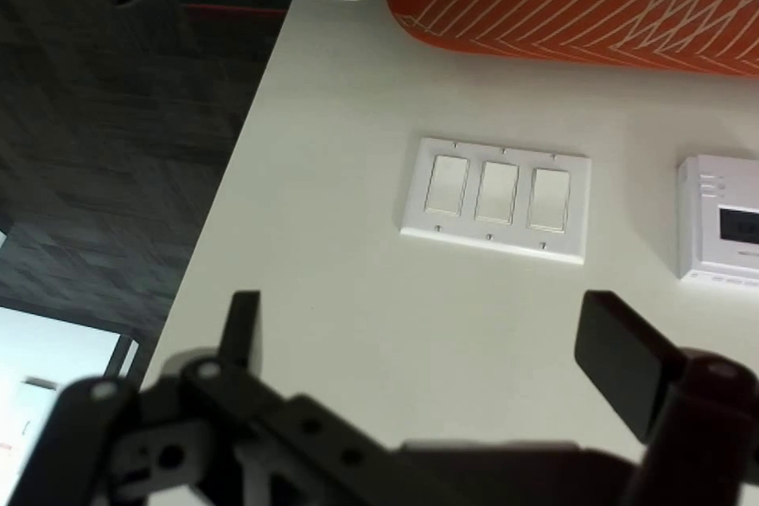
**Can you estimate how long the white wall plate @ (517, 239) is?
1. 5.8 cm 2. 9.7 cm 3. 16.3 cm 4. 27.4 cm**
3.

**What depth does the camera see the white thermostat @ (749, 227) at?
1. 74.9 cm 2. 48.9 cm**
2.

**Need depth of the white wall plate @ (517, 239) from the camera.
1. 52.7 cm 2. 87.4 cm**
1.

